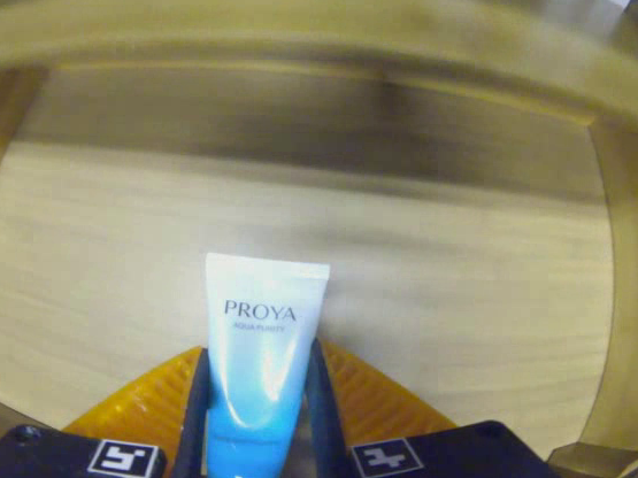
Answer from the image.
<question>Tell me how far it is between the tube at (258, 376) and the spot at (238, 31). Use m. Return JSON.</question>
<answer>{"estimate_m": 0.146}</answer>
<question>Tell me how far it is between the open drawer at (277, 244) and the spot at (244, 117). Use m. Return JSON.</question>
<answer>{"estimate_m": 0.104}</answer>
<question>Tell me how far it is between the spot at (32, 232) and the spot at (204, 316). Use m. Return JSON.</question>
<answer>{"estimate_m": 0.140}</answer>
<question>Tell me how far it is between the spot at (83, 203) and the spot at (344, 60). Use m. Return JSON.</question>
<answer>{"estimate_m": 0.195}</answer>
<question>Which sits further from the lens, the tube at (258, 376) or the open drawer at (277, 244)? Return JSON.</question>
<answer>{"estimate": "open drawer"}</answer>
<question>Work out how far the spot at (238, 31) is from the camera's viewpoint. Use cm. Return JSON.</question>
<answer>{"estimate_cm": 10.8}</answer>
